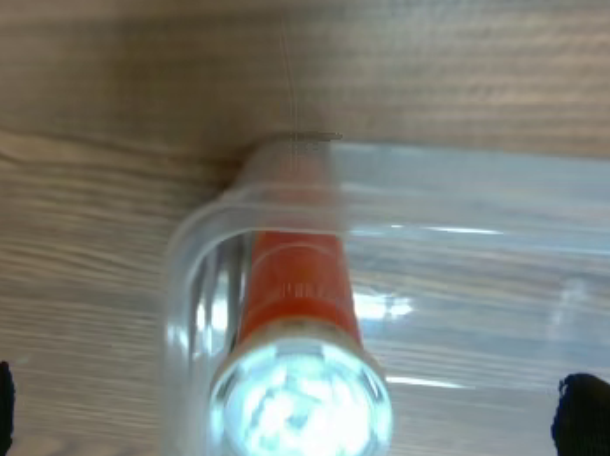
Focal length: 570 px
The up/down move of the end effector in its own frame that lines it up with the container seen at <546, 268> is 6 centimetres down.
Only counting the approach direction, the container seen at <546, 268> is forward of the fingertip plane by 14 centimetres.
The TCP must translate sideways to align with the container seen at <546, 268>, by 12 centimetres right.
